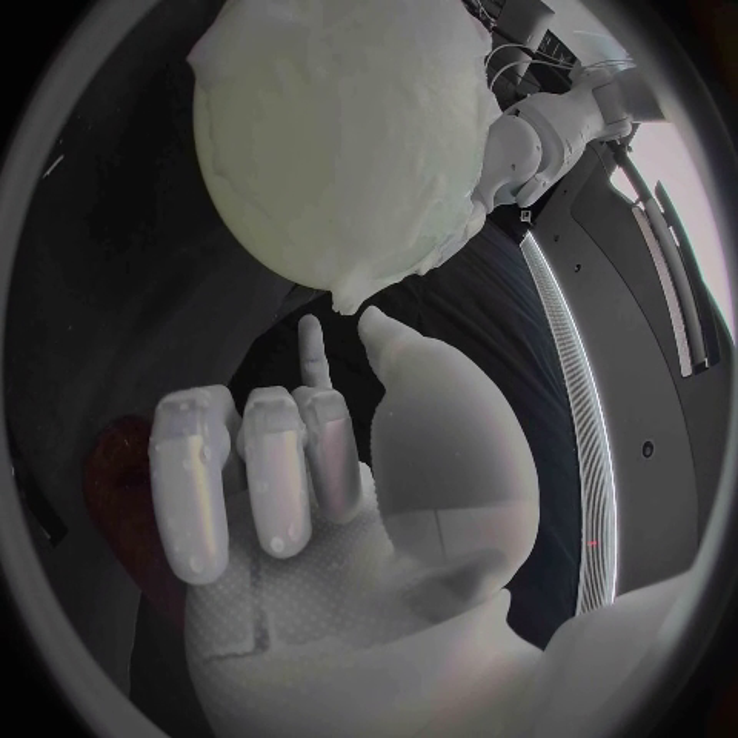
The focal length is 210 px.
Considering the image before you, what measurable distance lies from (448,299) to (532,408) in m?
0.661

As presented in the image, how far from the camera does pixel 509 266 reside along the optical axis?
57.21 inches

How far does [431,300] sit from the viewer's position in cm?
91.5

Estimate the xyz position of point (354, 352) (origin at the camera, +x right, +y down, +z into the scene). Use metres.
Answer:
(-0.027, -0.039, 0.640)

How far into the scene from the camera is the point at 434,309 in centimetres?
89.7

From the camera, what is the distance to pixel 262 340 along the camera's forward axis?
0.557m

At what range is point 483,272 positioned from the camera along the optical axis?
3.948 feet

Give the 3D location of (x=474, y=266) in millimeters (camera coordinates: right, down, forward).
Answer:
(730, -536, 1188)

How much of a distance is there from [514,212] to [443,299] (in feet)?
6.469

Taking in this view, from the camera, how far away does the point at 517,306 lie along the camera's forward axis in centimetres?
121.6

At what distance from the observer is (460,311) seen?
0.956m

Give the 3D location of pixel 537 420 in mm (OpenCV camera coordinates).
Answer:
(927, 221, 863)

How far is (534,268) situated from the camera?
164.0cm

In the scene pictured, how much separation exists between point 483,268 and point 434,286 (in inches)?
23.73

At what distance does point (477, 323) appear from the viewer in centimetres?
96.8

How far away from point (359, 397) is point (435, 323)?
0.485m

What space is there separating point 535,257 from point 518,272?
1.773 ft
